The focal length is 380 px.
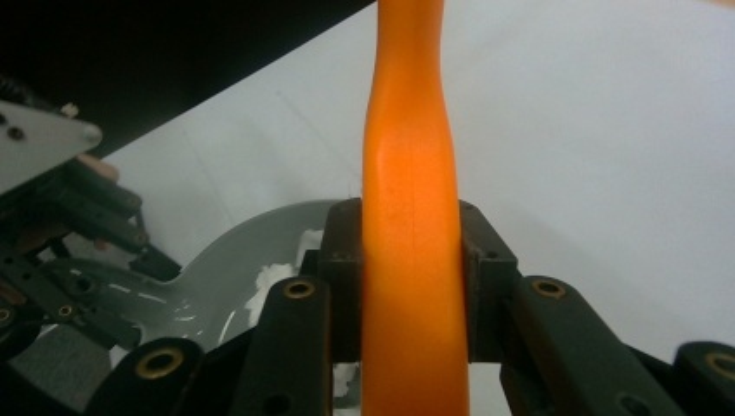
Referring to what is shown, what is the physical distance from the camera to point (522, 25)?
321 millimetres

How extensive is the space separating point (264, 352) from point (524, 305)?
45mm

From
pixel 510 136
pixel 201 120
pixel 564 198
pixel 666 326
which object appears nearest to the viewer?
pixel 666 326

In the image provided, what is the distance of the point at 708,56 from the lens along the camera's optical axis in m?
0.257

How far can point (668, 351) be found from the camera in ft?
0.556

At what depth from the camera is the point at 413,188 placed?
0.293ft

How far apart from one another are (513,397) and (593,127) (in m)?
0.232

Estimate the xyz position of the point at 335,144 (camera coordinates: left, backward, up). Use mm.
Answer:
(24, -294, 50)

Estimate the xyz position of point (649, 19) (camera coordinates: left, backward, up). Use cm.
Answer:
(-22.0, -29.0, 14.7)

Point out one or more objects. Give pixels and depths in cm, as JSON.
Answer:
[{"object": "orange brush handle", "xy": [413, 215], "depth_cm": 8.7}]

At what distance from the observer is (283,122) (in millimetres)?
323

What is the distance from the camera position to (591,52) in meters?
0.285

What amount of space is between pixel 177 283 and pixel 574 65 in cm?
31.5

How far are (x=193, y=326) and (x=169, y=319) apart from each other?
0.047ft

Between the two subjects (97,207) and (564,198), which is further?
(564,198)

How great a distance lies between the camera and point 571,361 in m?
0.053

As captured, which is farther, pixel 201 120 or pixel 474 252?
pixel 201 120

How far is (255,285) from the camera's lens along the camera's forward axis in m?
0.240
